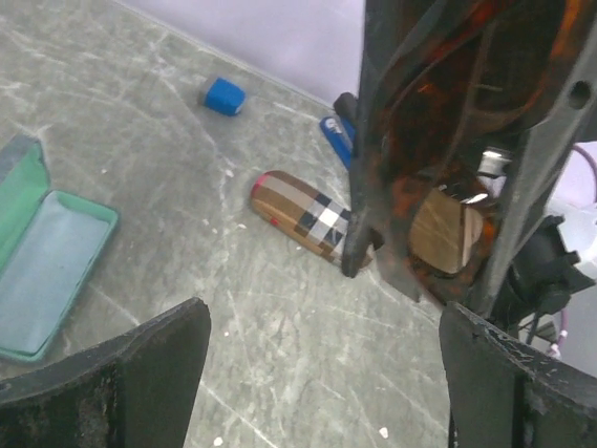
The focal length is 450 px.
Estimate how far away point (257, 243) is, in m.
0.503
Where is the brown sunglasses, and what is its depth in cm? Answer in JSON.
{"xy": [443, 209], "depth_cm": 16.3}
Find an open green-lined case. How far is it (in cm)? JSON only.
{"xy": [13, 262], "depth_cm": 38.0}
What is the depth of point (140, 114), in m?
0.533
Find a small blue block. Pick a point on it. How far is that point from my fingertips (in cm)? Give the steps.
Where the fingertips would meet: pixel (322, 308), depth ≈ 14.9 cm
Small blue block: pixel (225, 94), depth ≈ 57.5 cm
Forward = object depth - fingertip depth = 57.5 - 14.9 = 42.6 cm
Right of the fingertips ≈ -14.1 cm
Down from the fingertips ≈ -22.1 cm
Distance = sqrt(forward^2 + right^2 + down^2) = sqrt(42.6^2 + (-14.1)^2 + (-22.1)^2) = 50.0 cm
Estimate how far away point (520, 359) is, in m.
0.093
